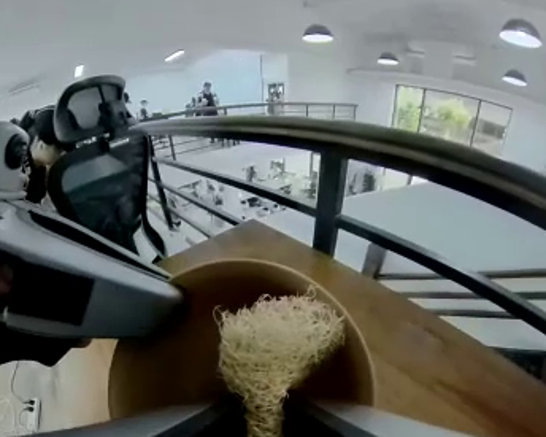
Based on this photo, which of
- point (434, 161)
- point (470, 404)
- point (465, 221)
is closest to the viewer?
point (470, 404)

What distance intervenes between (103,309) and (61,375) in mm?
445

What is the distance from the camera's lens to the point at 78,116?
0.603 m

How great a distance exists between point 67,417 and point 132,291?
15.91 inches

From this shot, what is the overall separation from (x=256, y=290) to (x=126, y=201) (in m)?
0.985

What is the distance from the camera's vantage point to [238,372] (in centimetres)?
8.2

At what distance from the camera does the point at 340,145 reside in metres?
0.528

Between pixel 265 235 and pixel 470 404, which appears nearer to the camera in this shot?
pixel 470 404

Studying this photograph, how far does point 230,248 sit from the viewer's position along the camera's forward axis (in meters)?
0.612

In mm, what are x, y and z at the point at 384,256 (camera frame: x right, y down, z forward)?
(1097, 338, 2203)

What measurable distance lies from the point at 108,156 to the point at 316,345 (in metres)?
0.906

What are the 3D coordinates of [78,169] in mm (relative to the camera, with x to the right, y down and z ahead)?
(-582, -179, 617)

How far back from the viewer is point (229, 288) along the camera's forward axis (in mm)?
116

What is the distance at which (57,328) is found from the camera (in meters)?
0.057

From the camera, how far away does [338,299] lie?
0.436m

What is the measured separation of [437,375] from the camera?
27.8 centimetres

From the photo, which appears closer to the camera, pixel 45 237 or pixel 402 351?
pixel 45 237

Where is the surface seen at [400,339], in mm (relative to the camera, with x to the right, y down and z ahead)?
(224, 196, 346)

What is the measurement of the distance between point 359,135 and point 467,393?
0.507 meters

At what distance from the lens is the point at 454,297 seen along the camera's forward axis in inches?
64.70

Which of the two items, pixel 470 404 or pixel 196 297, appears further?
pixel 470 404

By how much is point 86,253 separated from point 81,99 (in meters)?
0.828

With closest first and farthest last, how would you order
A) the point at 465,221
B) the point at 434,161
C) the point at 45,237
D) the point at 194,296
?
the point at 45,237
the point at 194,296
the point at 434,161
the point at 465,221
